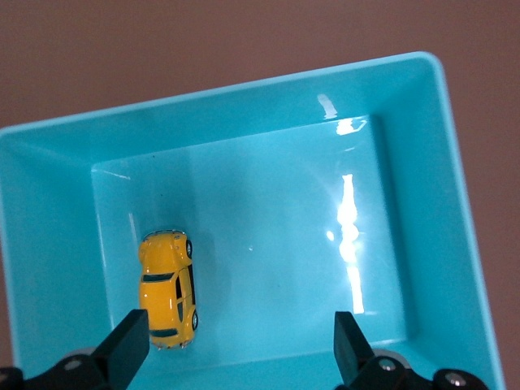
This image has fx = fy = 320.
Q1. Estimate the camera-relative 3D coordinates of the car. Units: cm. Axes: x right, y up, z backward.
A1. (-8.2, -7.9, -27.5)

